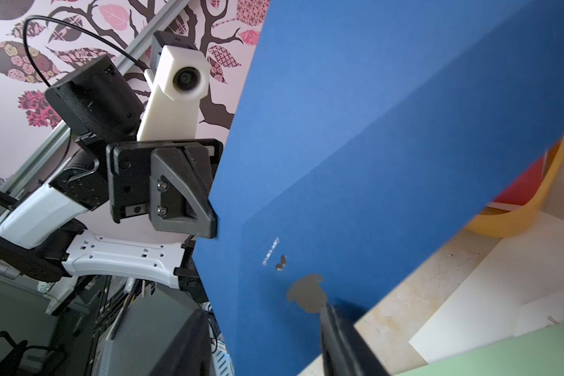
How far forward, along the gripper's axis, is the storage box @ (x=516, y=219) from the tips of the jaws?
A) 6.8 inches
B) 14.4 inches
A

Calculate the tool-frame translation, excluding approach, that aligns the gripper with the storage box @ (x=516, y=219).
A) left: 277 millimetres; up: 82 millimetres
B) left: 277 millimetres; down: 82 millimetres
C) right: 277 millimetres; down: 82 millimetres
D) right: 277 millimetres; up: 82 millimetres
C

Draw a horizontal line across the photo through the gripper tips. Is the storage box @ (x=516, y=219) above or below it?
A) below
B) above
B

